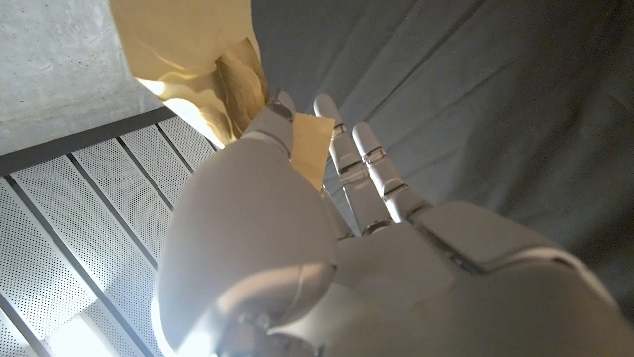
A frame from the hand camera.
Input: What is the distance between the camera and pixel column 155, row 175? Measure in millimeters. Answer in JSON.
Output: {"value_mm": 1161}
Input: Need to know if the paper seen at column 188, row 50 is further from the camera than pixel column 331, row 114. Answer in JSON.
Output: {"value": false}
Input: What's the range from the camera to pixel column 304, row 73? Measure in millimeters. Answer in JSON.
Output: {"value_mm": 667}
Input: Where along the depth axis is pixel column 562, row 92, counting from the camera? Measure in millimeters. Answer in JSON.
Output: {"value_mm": 383}
